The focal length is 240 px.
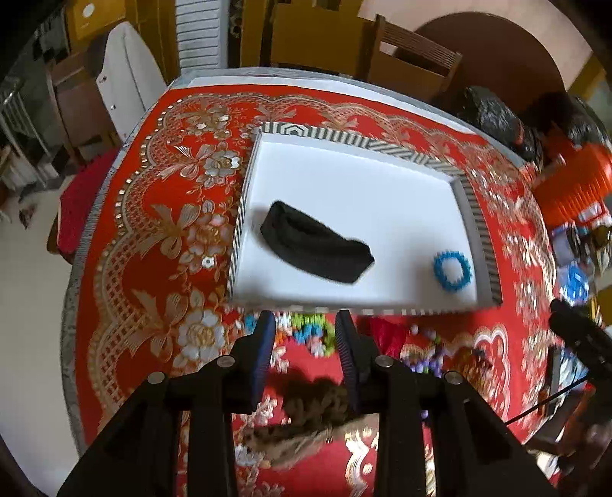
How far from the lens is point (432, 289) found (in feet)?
0.833

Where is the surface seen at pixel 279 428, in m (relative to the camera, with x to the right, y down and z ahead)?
(-0.024, 0.154, 0.169)

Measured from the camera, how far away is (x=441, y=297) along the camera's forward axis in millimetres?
252

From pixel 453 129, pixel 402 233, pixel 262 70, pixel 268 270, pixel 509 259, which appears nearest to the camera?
pixel 268 270

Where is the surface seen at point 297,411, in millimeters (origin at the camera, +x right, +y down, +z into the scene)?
(-8, 137, 174)

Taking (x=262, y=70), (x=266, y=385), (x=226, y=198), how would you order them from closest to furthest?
(x=266, y=385) → (x=226, y=198) → (x=262, y=70)

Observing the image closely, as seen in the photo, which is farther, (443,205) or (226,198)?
(443,205)

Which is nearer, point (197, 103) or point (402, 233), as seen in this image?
point (402, 233)

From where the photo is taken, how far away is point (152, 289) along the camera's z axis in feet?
0.655

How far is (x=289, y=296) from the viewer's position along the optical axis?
0.730ft

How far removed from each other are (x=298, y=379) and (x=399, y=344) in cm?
10.3

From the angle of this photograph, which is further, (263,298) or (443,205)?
(443,205)

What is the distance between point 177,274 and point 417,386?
0.734 ft

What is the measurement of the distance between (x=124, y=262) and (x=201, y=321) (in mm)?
116

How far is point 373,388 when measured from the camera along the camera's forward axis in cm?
7.1

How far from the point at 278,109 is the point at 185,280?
0.303 m

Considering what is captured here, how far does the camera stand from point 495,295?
239mm

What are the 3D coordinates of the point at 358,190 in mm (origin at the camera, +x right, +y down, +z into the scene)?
(66, -85, 288)

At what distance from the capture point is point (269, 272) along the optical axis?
0.748 ft

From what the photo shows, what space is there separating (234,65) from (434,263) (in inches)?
47.34

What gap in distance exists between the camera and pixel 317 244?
20.5 cm

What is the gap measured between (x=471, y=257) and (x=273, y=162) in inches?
12.21

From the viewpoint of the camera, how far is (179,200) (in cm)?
24.2
